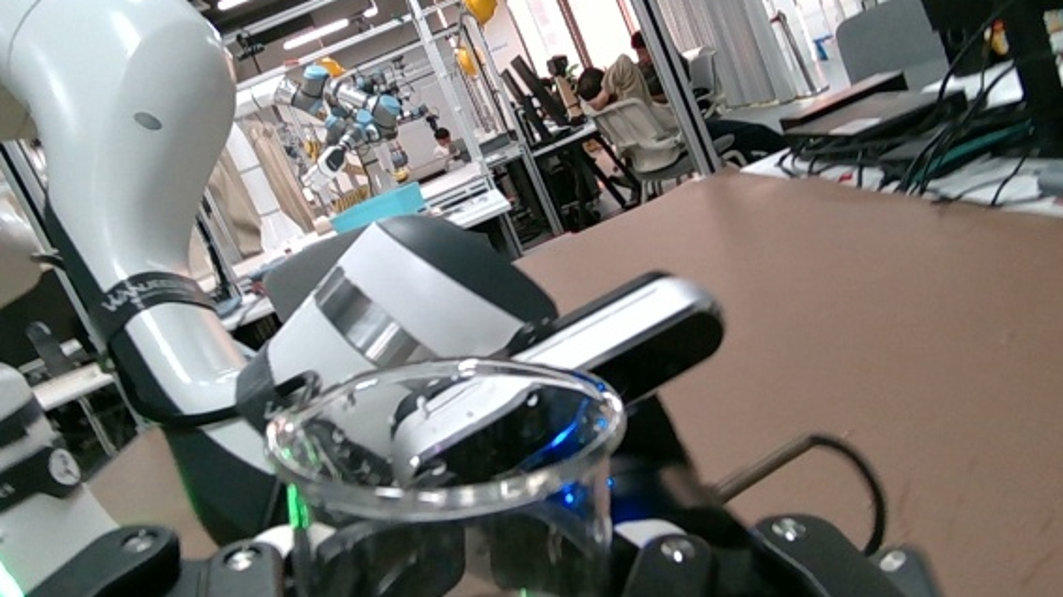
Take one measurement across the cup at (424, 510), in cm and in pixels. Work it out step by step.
Real size ≈ 4.6 cm
Edge pixels: (290, 510), (607, 510)
Size in the image = 607 - 290 = 317 px
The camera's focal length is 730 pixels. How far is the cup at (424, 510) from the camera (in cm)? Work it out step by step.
Depth = focal length * real size / size in the image = 730 * 4.6 / 317 = 10.6 cm
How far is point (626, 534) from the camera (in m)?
0.118
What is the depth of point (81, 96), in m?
0.382
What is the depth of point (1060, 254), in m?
0.572
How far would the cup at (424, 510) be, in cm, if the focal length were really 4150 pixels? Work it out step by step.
Depth = focal length * real size / size in the image = 4150 * 4.6 / 317 = 60.2 cm
